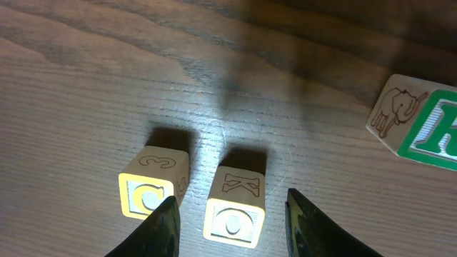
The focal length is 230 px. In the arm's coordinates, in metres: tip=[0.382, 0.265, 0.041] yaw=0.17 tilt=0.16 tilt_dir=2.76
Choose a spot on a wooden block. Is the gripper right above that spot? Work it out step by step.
Wooden block: pixel (411, 122)
Where the gripper would land: (237, 158)
Offset right in the image: about 0.071 m
Offset up in the image: about 0.036 m
Image right, in the arm's axes = (cos(yaw), sin(yaw)) = (cos(0.17), sin(0.17)) = (0.986, 0.169)
Image up, in the arm's axes = (-sin(yaw), cos(yaw)) = (-0.169, 0.986)
Move = offset right * image right + offset up * image up = 0.071 * (0.986, 0.169) + 0.036 * (-0.169, 0.986) = (0.064, 0.047) m
Target = tip + move = (0.382, 0.265) + (0.064, 0.047) = (0.446, 0.312) m
Distance to move = sqrt(0.064^2 + 0.047^2) = 0.079 m
Lined up (within 0.02 m)? 0.079 >= 0.02, so no
